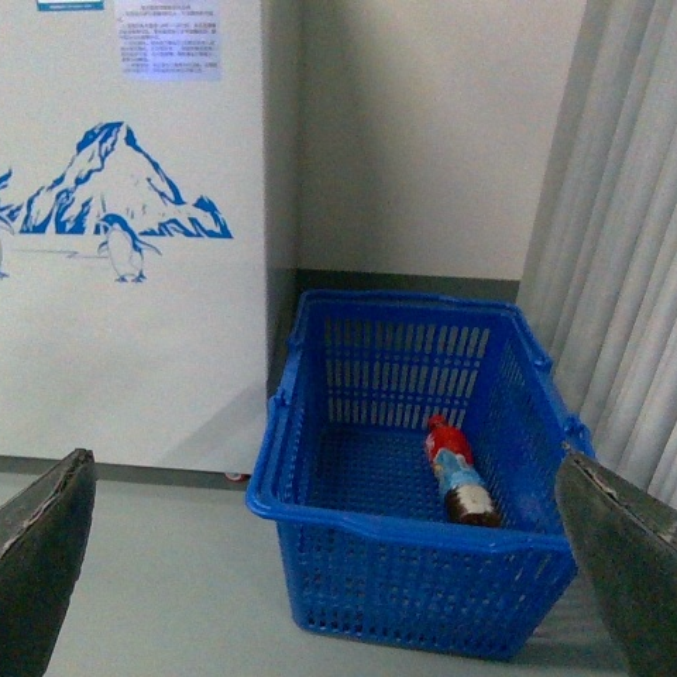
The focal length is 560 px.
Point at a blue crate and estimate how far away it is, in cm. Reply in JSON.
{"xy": [389, 591], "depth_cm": 58.5}
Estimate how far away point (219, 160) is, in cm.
56.9
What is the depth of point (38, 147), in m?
0.574
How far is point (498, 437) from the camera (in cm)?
77.4
